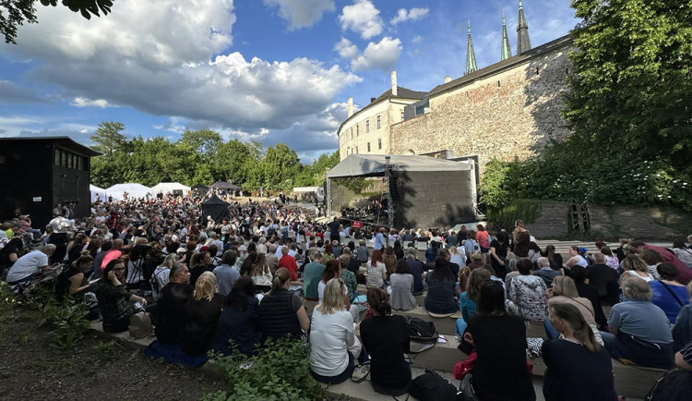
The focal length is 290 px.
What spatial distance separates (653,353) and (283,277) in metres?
3.98

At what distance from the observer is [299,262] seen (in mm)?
8344

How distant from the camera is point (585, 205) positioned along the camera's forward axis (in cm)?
1409

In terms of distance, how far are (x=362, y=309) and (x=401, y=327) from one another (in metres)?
2.25

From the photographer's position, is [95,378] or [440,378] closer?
[440,378]

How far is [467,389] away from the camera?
2725 millimetres

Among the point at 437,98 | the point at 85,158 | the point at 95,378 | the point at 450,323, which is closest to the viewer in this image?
the point at 95,378

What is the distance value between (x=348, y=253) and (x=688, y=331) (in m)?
5.36

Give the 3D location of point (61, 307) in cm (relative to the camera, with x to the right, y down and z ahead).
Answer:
(-431, 161, 443)

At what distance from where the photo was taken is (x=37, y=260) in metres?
5.59

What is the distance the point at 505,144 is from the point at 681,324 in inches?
914

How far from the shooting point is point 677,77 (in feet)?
35.9

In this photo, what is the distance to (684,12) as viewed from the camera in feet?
37.3

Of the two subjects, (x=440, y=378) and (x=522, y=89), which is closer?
(x=440, y=378)

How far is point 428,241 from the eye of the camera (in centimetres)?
1029

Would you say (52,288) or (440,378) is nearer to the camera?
(440,378)

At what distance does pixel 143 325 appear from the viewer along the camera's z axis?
13.3ft

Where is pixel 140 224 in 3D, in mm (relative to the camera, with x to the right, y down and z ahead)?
(-9778, 1165, 13930)

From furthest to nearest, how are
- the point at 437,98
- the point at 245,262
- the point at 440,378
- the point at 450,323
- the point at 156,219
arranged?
the point at 437,98 > the point at 156,219 > the point at 245,262 > the point at 450,323 > the point at 440,378

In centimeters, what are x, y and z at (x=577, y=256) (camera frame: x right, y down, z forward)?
(442, 107, 560)

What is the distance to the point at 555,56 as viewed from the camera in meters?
20.4

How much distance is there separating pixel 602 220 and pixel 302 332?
52.5ft

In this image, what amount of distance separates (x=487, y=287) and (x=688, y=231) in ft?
50.5
